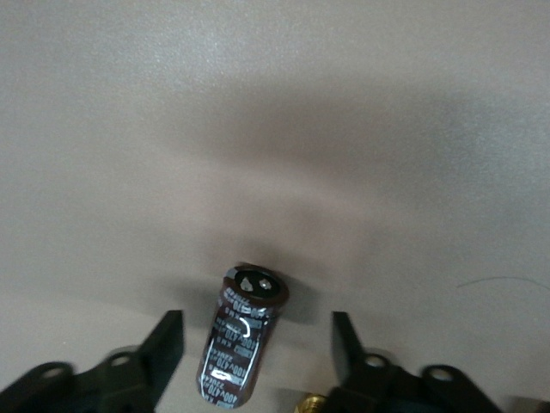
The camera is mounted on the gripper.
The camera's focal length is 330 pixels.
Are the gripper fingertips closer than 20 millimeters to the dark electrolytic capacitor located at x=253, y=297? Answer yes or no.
No
